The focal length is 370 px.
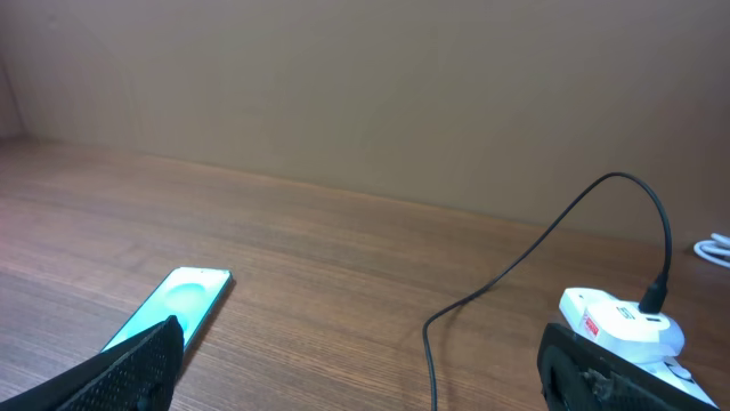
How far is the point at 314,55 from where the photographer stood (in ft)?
1.909

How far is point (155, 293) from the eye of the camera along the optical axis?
37.2 centimetres

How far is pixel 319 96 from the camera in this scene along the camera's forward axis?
0.606 meters

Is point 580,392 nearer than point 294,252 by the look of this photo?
Yes

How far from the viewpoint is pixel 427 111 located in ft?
1.846

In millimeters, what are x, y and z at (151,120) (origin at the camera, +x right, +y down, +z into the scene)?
(-419, -167, 732)

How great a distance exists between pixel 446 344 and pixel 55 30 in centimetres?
89.8

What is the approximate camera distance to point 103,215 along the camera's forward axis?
527 mm

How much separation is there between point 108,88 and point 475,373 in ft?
2.692

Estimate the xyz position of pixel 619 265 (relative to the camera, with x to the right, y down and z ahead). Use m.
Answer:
(0.344, 0.081, 0.488)

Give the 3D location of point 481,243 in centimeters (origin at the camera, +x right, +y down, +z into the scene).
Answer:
(16.9, 5.5, 52.0)

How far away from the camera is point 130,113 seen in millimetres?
740

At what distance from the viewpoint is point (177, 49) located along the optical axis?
65.2 centimetres

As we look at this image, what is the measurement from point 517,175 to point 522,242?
0.105m

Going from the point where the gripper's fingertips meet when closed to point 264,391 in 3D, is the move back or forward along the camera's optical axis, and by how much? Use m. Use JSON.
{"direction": "forward", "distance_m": 0.196}

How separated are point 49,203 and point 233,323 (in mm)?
414

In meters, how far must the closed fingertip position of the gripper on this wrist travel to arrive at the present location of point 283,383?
0.239

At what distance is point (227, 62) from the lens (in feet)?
2.074

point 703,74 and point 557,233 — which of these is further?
point 557,233

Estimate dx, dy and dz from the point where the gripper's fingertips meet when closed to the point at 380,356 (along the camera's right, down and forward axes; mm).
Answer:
(17, 101, 233)

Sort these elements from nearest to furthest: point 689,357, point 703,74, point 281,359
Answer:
point 281,359, point 689,357, point 703,74

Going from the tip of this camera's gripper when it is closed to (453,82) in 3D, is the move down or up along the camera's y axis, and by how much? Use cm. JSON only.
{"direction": "up", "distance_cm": 21.1}

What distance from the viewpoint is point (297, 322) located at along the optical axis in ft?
1.180

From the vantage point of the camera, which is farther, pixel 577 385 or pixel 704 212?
pixel 704 212

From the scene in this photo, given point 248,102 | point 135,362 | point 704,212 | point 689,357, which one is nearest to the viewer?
point 135,362

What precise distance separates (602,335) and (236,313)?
13.02 inches

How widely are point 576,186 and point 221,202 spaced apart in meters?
0.541
